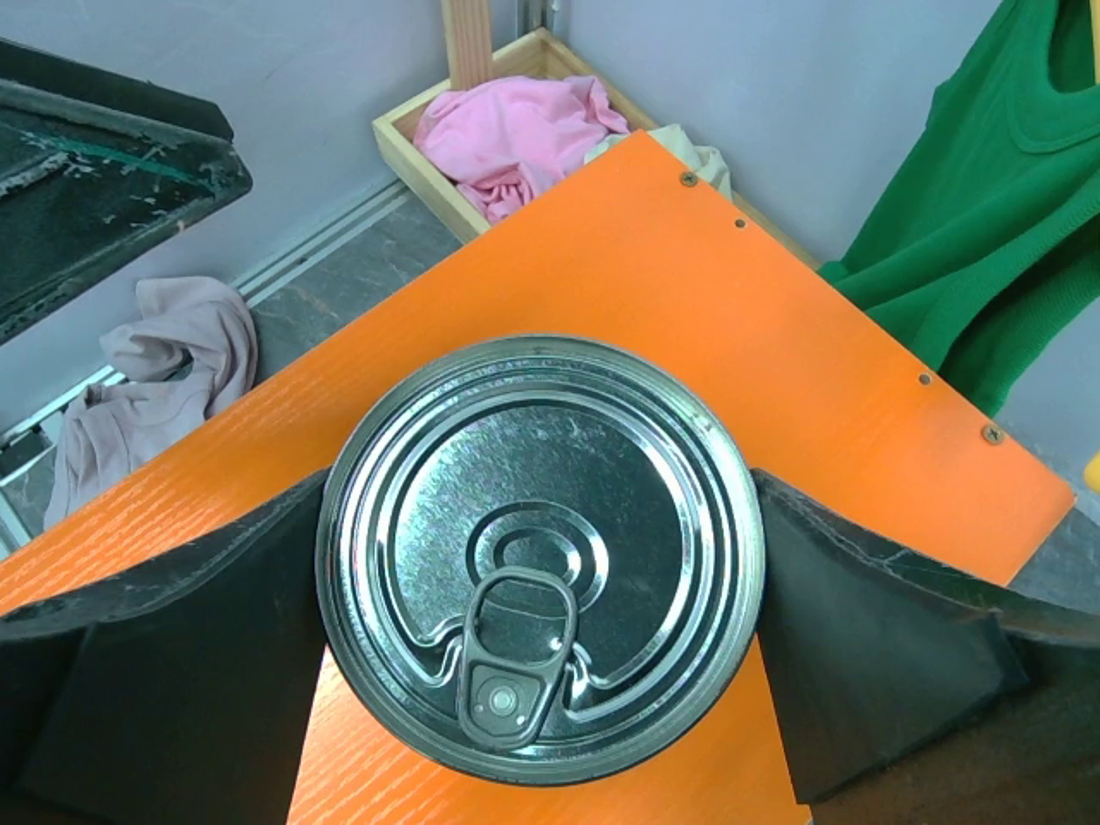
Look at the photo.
### How much jaw opening does the can near 540,537 require?
Options: 4.0cm | 7.9cm
7.9cm

### Work out how far the can near 540,537 is from the camera's viewpoint.
Options: 42.4cm | 22.5cm | 11.9cm
11.9cm

